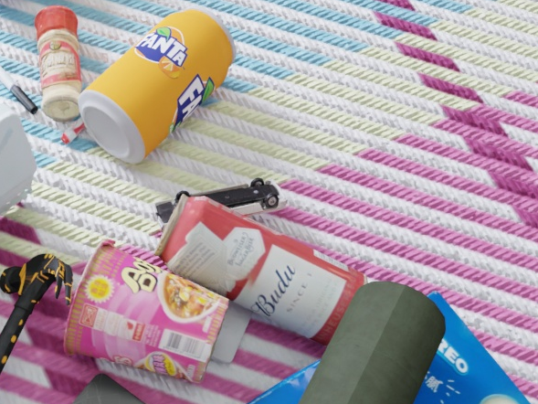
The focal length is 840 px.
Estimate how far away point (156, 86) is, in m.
0.717
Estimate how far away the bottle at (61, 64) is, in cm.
78.4
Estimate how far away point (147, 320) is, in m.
0.608
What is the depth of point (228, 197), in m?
0.712
